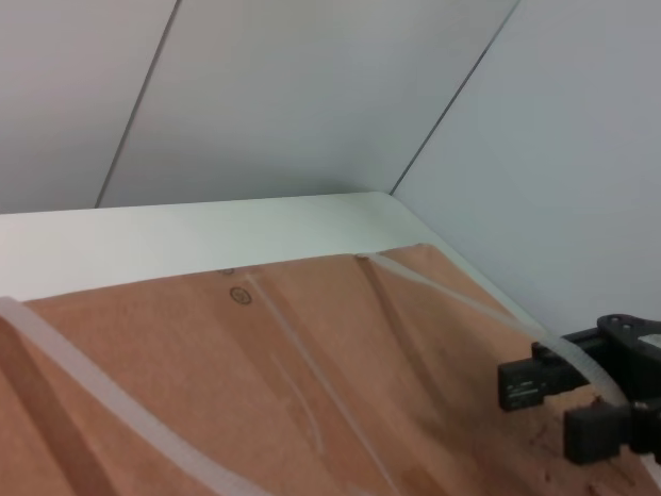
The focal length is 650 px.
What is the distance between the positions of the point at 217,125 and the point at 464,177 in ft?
1.101

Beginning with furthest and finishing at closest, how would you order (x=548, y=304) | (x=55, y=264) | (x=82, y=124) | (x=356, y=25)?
(x=548, y=304), (x=356, y=25), (x=82, y=124), (x=55, y=264)

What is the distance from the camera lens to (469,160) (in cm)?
82.9

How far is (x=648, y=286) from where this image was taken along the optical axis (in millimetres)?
694

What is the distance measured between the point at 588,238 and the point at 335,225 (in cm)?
28.4

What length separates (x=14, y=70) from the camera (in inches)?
20.37

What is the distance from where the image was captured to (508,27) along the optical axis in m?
0.779

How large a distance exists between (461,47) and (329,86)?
18.2cm

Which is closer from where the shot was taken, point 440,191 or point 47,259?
point 47,259

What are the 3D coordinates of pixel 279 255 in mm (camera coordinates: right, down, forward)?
(-51, 8, 645)

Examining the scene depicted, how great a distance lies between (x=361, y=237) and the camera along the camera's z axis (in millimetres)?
765

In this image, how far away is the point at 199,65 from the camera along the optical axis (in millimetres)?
609

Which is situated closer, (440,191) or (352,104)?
(352,104)

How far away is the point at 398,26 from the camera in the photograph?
0.706 meters

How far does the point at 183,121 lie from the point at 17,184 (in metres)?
0.162

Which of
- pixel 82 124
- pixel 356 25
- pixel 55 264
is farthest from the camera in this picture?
pixel 356 25

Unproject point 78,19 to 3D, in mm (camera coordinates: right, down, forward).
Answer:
(-200, -181, 520)

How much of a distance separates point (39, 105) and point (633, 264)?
605 mm

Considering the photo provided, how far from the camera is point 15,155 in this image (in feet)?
1.858

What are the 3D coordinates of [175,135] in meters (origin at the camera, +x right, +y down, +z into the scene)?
(-0.155, -0.112, 0.649)

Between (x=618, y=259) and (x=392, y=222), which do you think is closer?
(x=618, y=259)

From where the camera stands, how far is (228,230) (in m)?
0.638

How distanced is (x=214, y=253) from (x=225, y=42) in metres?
0.198
